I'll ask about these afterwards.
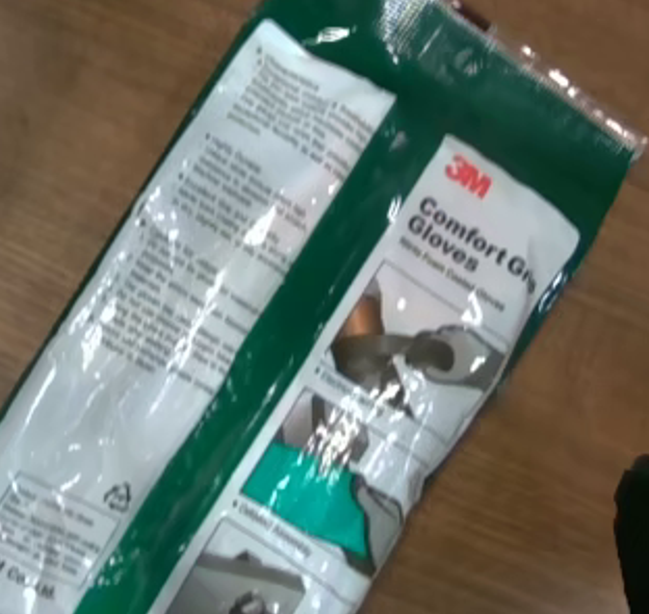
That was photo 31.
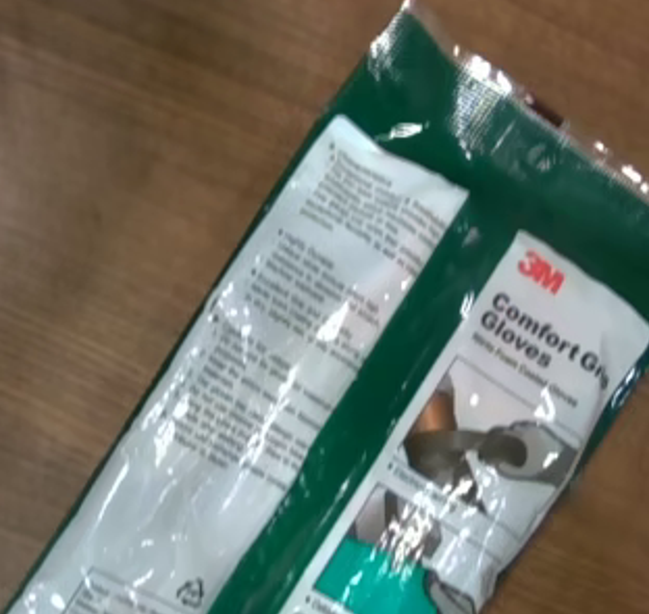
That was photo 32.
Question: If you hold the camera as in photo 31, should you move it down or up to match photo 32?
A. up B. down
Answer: A

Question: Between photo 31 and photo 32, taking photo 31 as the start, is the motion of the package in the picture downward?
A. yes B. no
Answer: A

